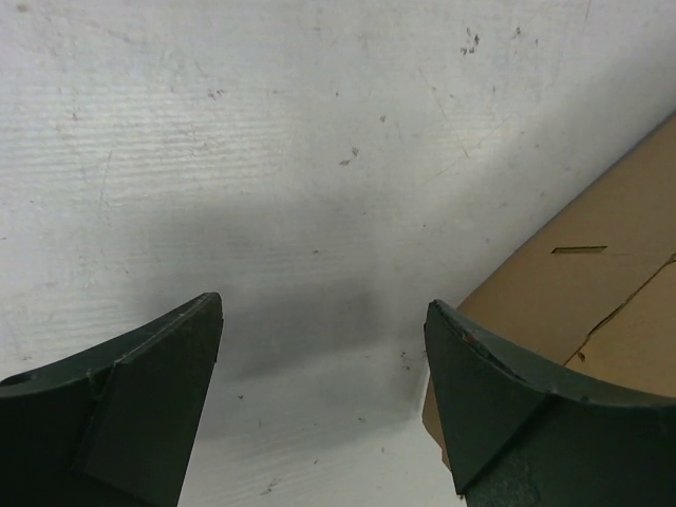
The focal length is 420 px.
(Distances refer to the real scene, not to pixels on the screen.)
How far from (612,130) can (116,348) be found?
0.824 feet

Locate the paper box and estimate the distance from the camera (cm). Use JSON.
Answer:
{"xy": [592, 275], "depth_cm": 15.8}

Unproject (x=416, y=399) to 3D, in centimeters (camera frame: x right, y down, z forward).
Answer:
(4.1, 7.1, 20.9)

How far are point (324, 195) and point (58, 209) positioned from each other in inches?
3.99

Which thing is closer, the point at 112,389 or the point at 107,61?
the point at 112,389

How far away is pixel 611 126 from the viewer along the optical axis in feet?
0.72

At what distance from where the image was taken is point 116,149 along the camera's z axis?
0.15 meters

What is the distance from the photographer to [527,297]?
175 mm

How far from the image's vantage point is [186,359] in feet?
0.38

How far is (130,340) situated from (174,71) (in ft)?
0.35

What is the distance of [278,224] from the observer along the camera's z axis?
0.575 feet

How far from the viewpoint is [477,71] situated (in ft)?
0.63

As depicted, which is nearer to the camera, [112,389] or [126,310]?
[112,389]

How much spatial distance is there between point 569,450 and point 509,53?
0.632 ft

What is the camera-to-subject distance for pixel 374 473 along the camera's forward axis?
20.8 centimetres

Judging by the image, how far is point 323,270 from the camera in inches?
7.25

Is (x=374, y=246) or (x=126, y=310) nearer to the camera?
(x=126, y=310)

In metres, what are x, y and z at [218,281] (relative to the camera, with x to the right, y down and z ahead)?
(-0.048, 0.010, 0.171)
